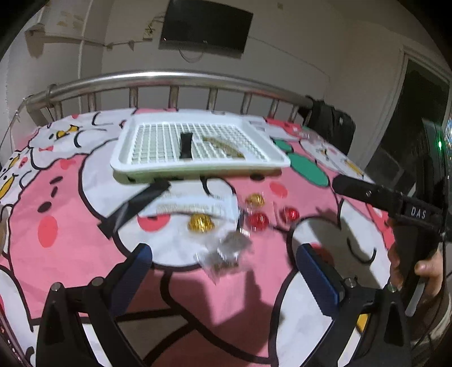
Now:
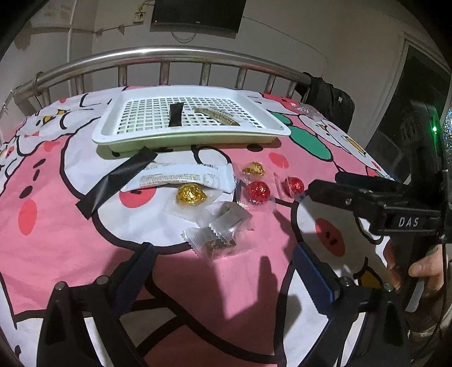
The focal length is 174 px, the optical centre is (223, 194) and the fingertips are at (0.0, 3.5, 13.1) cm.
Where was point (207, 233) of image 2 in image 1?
[215, 256]
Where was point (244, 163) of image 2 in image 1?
[247, 193]
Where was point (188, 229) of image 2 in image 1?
[199, 252]
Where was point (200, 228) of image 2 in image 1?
[209, 252]
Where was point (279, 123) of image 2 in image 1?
[280, 153]
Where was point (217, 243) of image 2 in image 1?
[222, 264]
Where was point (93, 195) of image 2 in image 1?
[113, 218]
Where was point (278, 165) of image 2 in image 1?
[278, 194]
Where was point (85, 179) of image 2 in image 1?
[104, 202]
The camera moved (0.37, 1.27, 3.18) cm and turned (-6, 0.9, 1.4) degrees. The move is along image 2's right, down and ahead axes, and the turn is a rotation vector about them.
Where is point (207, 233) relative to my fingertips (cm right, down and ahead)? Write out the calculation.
Match in image 1: (215, 256)
Lens distortion: small
Without the rotation = (215, 256) rotated by (6, -0.9, -1.4) degrees = (214, 236)
Disparity in x = 214 − 207 = 7 px, too small to triangulate
Depth ≈ 13.6 cm
Right of the camera = (x − centre x) × depth ÷ focal length = (207 − 223) × 13.6 ÷ 174 = -1.3 cm
Down from the camera = (y − centre y) × depth ÷ focal length = (233 − 194) × 13.6 ÷ 174 = 3.0 cm
Offset = (right, down, depth) − fingertips = (-1.3, 3.0, 13.6) − (0.0, 3.5, 13.1) = (-1.3, -0.5, 0.5) cm
If I closed now, would that point be between the fingertips? maybe
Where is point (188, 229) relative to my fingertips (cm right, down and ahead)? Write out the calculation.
Match in image 1: (199, 252)
Lens distortion: small
Without the rotation = (199, 252) rotated by (6, -0.9, -1.4) degrees = (198, 233)
Disparity in x = 198 − 188 = 10 px
Pixels from centre = 198 − 223 = -25 px
Depth = (focal length × move right − pixels from centre × move ahead) ÷ disparity = (174 × 0.37 − (-25) × 3.18) ÷ 10 = (64.38 − (-79.5)) ÷ 10 = 143.88 ÷ 10 = 14.4 cm
Right of the camera = (x − centre x) × depth ÷ focal length = (188 − 223) × 14.4 ÷ 174 = -2.9 cm
Down from the camera = (y − centre y) × depth ÷ focal length = (229 − 194) × 14.4 ÷ 174 = 2.9 cm
Offset = (right, down, depth) − fingertips = (-2.9, 2.9, 14.4) − (0.0, 3.5, 13.1) = (-2.9, -0.6, 1.3) cm
If I closed now, would that point be between the fingertips? maybe
